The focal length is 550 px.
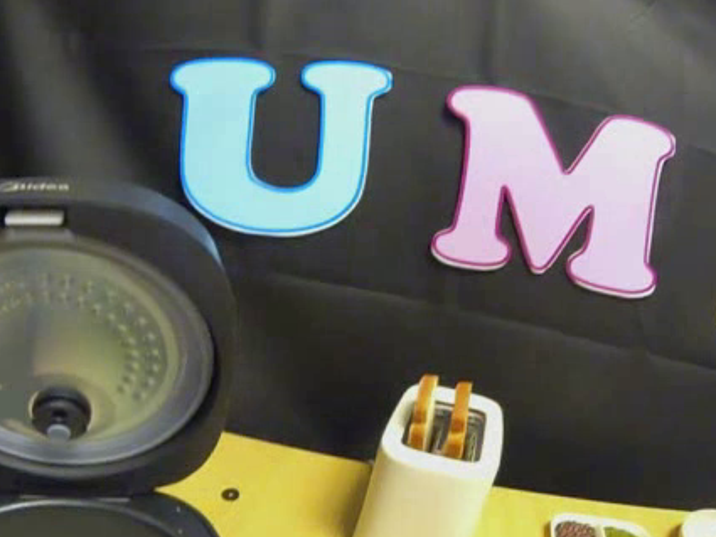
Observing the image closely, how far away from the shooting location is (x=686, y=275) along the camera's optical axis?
2.327 ft

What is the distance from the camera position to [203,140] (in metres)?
0.778

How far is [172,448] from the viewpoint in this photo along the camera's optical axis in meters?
0.338

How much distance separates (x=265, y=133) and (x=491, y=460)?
58.4 centimetres

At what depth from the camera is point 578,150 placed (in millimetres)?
729

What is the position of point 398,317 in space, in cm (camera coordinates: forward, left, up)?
(76.5, -5.8, -7.7)

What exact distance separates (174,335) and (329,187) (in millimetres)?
497

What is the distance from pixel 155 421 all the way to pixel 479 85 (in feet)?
2.212

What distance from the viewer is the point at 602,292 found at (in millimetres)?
728

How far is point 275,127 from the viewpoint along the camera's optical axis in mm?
772

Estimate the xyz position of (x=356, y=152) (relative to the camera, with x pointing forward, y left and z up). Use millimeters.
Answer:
(761, -3, 190)

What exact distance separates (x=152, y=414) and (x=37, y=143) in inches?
26.11

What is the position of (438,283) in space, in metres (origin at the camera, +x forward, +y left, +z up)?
(0.756, -0.115, -0.021)

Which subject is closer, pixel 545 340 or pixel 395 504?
pixel 395 504

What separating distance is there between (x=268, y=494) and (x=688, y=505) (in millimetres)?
703

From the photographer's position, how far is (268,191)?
772 mm

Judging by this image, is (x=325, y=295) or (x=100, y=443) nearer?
(x=100, y=443)

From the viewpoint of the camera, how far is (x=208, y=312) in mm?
295

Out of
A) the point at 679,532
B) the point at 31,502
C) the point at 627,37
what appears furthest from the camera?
the point at 627,37

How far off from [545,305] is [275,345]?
0.402 m

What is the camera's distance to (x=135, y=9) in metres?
0.783

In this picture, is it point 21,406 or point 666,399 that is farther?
point 666,399

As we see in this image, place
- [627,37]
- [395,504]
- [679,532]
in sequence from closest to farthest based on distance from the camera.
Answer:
[395,504] < [679,532] < [627,37]
